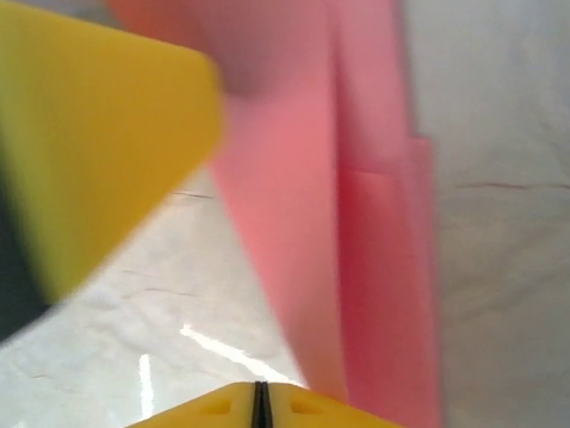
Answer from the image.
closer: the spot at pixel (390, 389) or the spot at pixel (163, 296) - The spot at pixel (390, 389)
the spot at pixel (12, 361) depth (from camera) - 19.7 centimetres
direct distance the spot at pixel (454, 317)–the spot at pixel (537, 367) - 1.4 centimetres
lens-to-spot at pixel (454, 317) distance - 8.2 centimetres
